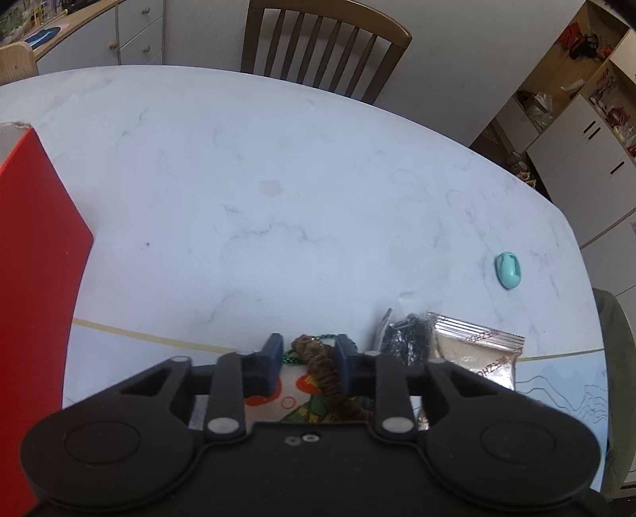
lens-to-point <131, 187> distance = 20 cm
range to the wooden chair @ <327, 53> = 71 cm
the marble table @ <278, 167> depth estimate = 24 cm
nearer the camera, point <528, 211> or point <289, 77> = Point <528, 211>
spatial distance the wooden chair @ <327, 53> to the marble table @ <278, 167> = 73 cm
